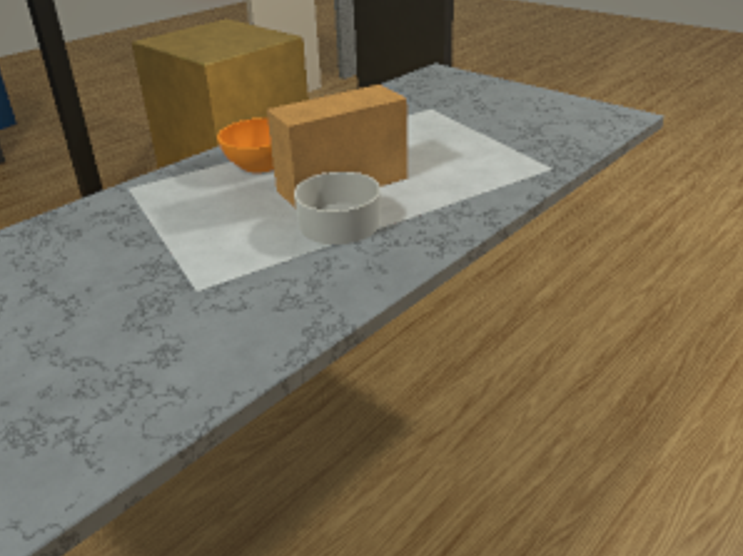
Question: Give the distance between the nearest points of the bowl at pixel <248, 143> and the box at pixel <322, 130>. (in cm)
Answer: 4.6

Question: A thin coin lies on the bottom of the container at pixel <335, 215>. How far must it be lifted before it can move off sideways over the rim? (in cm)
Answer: 5.6

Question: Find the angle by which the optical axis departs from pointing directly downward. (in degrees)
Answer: 55

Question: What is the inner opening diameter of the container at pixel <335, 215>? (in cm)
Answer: 12.8

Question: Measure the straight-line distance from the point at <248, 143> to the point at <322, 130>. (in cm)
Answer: 28.6

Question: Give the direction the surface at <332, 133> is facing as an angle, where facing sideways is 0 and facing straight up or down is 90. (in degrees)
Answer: 0

